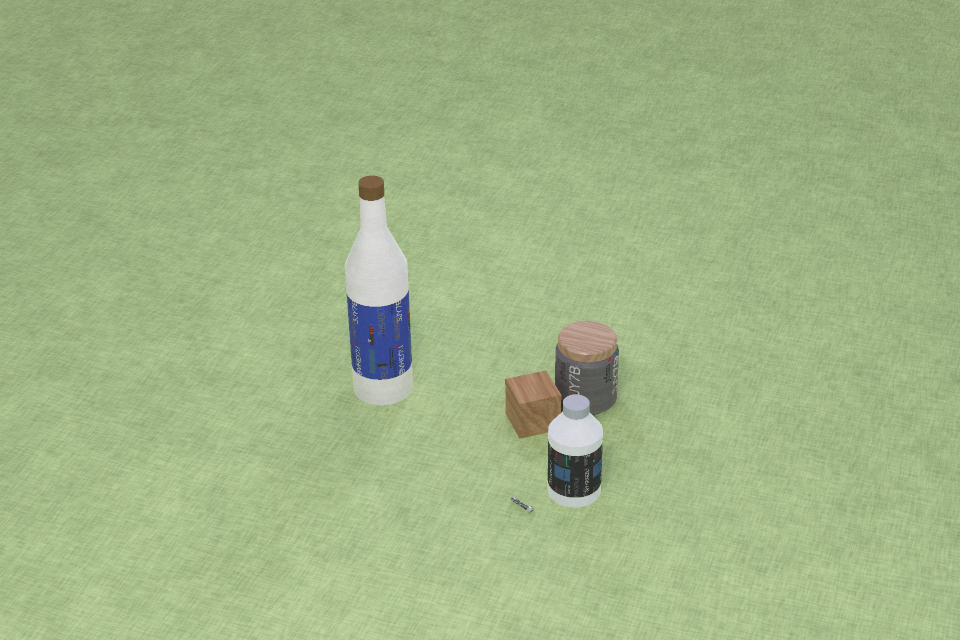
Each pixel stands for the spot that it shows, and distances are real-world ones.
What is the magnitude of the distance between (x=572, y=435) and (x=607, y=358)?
7.10 inches

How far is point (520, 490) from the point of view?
1958 millimetres

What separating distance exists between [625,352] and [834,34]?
1.051 meters

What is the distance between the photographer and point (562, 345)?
2032mm

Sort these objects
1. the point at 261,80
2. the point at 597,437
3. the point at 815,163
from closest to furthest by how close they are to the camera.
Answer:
the point at 597,437 < the point at 815,163 < the point at 261,80

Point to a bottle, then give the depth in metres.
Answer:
[575, 454], 1.887 metres

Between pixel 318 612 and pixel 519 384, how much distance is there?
40.4 centimetres

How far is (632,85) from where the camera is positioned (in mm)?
2810

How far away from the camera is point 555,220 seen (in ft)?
8.057

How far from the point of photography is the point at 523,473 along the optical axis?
1.983 m

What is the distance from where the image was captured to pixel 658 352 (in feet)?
7.153

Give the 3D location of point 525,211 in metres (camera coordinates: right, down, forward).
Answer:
(0.068, -0.161, 2.478)

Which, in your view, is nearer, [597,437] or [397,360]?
[597,437]

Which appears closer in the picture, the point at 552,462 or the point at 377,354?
the point at 552,462

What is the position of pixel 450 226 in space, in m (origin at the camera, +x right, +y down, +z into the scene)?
(-0.043, -0.137, 2.446)

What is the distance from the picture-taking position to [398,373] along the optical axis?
6.814 feet

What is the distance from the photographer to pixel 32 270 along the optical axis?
2.365m

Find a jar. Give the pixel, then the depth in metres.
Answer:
(588, 364), 2.025 metres

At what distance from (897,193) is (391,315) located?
897mm
